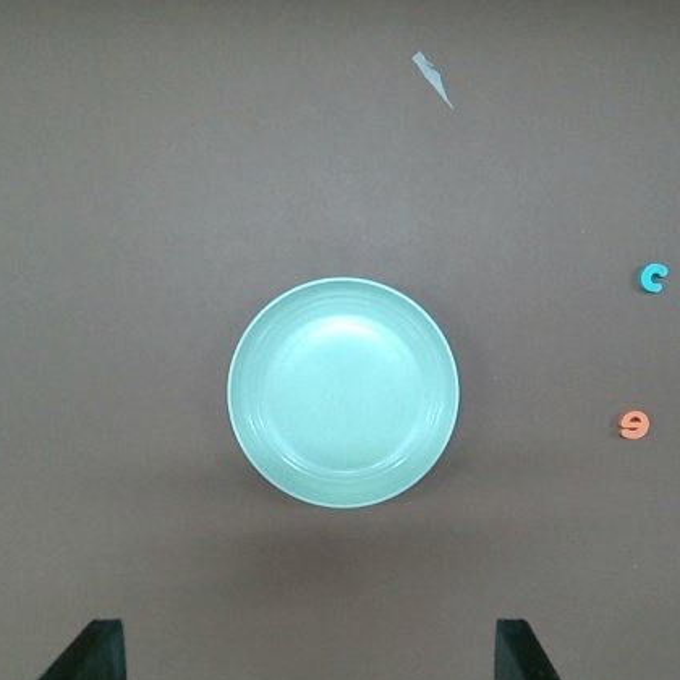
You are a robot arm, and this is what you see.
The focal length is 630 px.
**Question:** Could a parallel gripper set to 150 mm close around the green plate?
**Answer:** no

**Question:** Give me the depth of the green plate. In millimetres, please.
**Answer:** approx. 552 mm

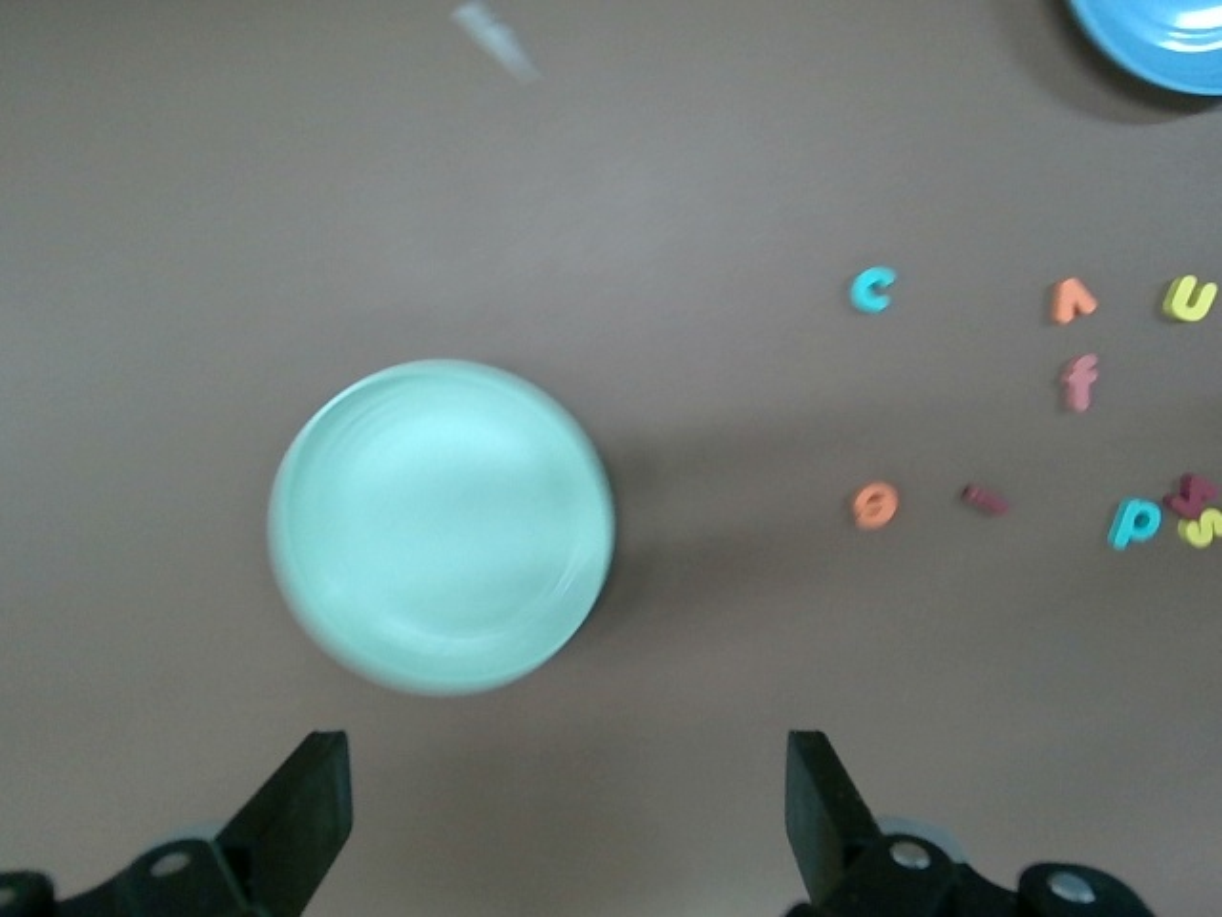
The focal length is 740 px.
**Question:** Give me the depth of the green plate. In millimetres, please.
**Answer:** approx. 451 mm

